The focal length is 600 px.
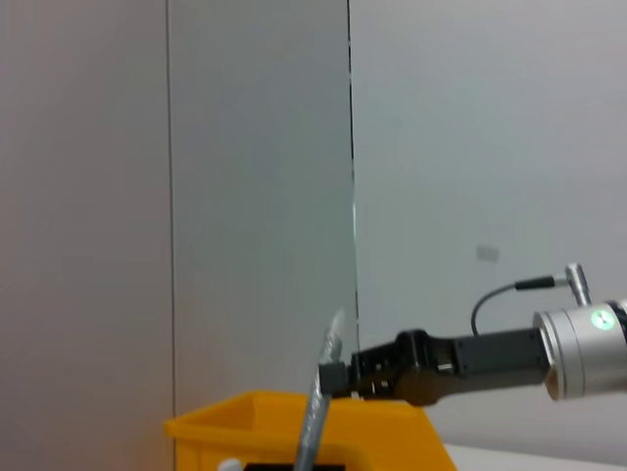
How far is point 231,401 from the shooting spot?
58.5 cm

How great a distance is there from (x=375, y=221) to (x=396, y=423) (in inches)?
16.60

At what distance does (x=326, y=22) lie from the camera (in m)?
0.899

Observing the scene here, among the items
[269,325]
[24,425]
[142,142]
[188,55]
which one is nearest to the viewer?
[24,425]

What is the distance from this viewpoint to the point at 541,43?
0.818 meters

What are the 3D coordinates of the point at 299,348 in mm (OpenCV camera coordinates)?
(-10, 144, 776)

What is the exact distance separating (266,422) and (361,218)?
40.8 cm

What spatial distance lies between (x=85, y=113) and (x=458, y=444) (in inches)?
25.96

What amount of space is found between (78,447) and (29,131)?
0.249 metres

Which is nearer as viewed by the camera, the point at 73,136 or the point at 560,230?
the point at 73,136

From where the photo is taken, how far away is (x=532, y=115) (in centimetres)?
82.0

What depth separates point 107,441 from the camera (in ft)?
1.648

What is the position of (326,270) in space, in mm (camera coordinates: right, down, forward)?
(28, 46, 852)

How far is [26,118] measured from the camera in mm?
451

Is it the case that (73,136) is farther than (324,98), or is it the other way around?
(324,98)

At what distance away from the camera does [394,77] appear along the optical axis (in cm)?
91.6

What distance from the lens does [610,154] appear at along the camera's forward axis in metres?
0.776

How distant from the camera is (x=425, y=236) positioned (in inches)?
34.71

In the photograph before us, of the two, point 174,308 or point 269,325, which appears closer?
point 174,308

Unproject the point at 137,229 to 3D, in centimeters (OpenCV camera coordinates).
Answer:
(-15.3, -0.8, 54.2)

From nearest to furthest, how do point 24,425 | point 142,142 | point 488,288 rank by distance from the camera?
point 24,425
point 142,142
point 488,288

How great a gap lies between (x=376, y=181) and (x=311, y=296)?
0.227 meters

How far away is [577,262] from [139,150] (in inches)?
22.51
